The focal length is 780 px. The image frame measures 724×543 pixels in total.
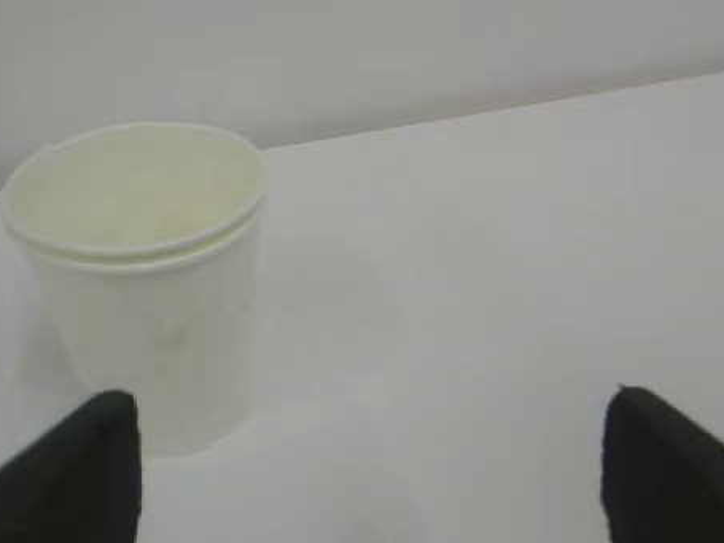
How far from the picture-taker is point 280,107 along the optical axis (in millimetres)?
439

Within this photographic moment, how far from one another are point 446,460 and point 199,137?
130 mm

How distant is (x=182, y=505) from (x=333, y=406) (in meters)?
0.060

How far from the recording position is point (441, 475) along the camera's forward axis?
0.810 ft

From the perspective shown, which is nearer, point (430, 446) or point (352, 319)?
point (430, 446)

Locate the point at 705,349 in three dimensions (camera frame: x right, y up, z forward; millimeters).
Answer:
(128, -29, 295)

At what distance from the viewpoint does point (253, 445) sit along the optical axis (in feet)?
0.841

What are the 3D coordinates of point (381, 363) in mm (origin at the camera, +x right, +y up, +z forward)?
(7, -34, 287)

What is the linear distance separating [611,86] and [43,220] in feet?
1.338

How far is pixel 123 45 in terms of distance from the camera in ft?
1.269

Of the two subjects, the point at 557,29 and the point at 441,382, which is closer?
the point at 441,382

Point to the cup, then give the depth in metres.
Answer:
(144, 285), 0.201 metres

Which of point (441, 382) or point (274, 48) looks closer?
point (441, 382)

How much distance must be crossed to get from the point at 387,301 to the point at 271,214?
86mm

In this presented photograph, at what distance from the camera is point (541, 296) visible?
12.61 inches

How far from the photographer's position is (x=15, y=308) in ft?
1.029

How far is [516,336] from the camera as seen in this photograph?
0.300 meters

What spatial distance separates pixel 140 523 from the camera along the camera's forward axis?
23.2cm
